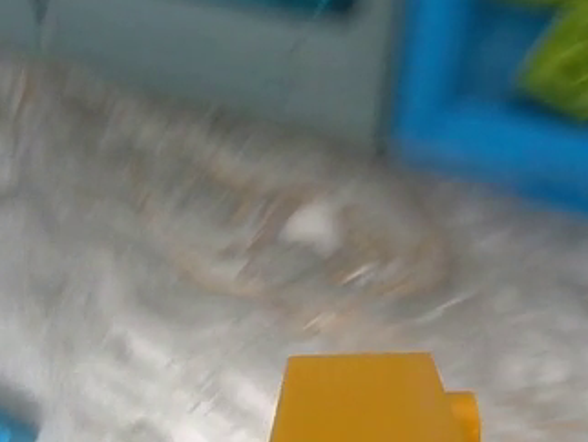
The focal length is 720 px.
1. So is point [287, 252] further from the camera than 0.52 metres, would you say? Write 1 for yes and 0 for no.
0
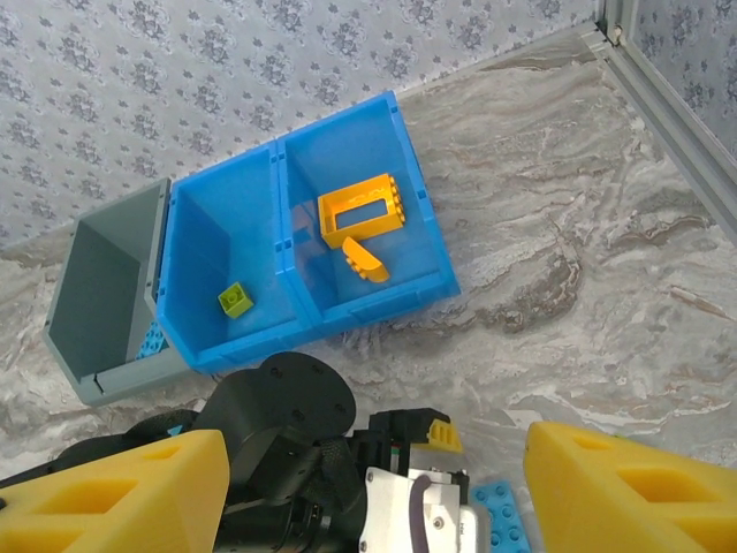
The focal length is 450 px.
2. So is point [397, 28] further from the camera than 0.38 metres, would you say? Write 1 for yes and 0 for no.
1
